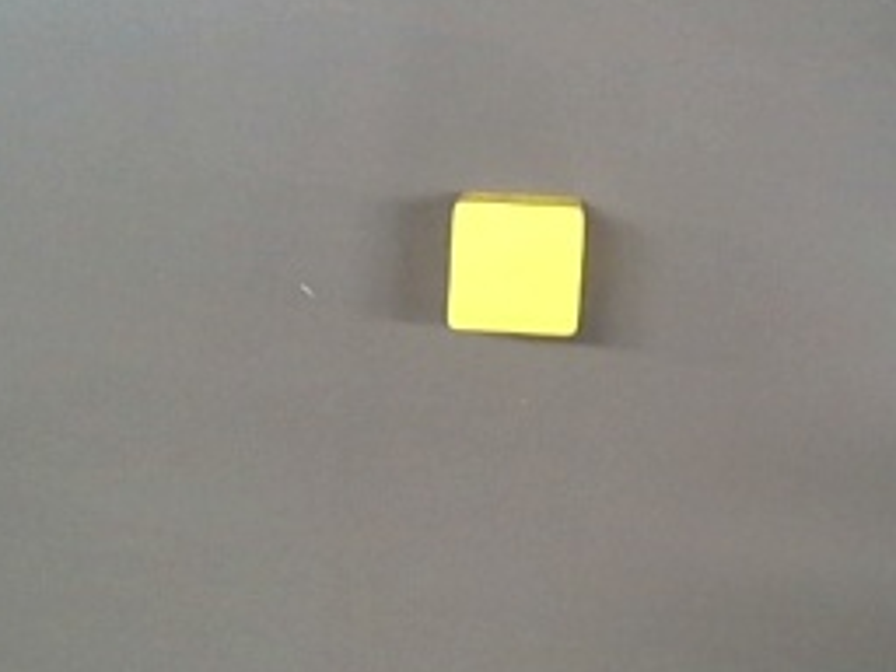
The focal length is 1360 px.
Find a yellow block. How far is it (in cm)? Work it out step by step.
Pixel: (516, 243)
Opposite edges: (512, 335), (520, 198)
Size in the image = sqrt((520 - 512)**2 + (335 - 198)**2) = 137 px
Physical size ~ 5.2 cm
Depth = focal length * physical size / size in the image = 1360 * 5.2 / 137 = 51.6 cm
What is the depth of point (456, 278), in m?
0.515
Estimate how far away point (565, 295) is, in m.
0.515
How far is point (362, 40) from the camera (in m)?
0.555
